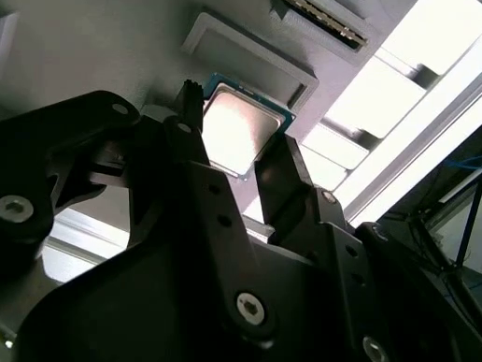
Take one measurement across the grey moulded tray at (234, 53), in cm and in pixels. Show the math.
Real size ≈ 5.7 cm
Opposite edges: (192, 30), (310, 94)
Apparent size = √((310 - 192)² + (94 - 30)²) = 134 px
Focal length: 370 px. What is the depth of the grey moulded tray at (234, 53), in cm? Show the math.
Depth = focal length · real size / apparent size = 370 · 5.7 / 134 = 15.7 cm
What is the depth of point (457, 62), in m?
0.169
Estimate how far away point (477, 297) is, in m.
1.390
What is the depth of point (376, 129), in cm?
18.9
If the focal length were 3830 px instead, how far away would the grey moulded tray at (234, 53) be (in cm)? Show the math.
Depth = focal length · real size / apparent size = 3830 · 5.7 / 134 = 162.9 cm
